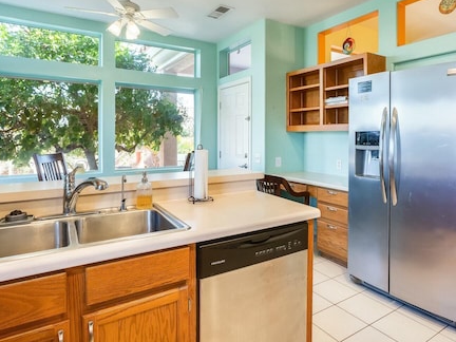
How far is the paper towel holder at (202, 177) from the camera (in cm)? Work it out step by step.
Edge pixels: (198, 144), (204, 201)
True size ≈ 37.9 cm
Apparent size = √((204 − 198)² + (201 − 144)²) = 57 px
Focal length ≈ 300 px
Depth = focal length × true size ÷ apparent size = 300 × 37.9 ÷ 57 = 199.5 cm
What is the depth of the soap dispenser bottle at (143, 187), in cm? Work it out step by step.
Edge pixels: (144, 171), (143, 209)
True size ≈ 22.0 cm
Apparent size = √((144 − 143)² + (209 − 171)²) = 38 px
Depth = focal length × true size ÷ apparent size = 300 × 22.0 ÷ 38 = 173.7 cm
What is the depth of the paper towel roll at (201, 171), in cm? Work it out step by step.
Edge pixels: (200, 148), (200, 200)
True size ≈ 33.2 cm
Apparent size = 200 − 148 = 52 px
Depth = focal length × true size ÷ apparent size = 300 × 33.2 ÷ 52 = 191.5 cm
